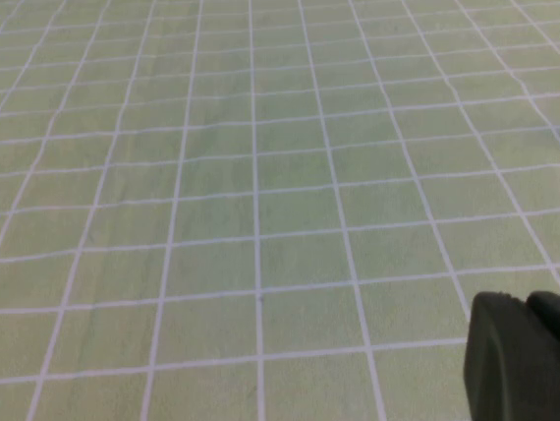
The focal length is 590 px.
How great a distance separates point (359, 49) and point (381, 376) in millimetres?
337

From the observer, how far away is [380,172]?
1.233 ft

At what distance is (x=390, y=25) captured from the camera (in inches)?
21.87

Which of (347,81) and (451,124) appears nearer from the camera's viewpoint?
(451,124)

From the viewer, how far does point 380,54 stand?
509 millimetres

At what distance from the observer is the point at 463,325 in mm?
278

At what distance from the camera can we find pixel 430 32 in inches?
20.91

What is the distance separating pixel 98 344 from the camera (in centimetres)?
28.8

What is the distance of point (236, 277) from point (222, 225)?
0.148 feet

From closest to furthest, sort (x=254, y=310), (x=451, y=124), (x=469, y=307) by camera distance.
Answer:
(x=469, y=307), (x=254, y=310), (x=451, y=124)

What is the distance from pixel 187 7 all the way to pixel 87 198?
13.04 inches

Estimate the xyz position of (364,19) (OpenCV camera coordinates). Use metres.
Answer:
(0.082, -0.184, 0.572)

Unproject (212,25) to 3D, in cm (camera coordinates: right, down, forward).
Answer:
(-6.7, -18.4, 59.3)

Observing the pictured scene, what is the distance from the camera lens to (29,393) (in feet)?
0.883

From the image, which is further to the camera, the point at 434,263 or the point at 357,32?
the point at 357,32

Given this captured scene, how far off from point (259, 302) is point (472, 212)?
133 millimetres

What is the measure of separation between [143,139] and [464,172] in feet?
0.735

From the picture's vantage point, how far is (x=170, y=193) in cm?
37.8

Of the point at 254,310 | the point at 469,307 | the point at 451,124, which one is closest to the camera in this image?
the point at 469,307

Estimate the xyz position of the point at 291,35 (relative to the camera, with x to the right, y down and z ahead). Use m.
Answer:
(0.011, -0.163, 0.556)

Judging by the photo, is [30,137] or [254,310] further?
[30,137]

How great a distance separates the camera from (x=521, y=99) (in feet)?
1.399

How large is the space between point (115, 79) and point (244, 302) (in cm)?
29.4
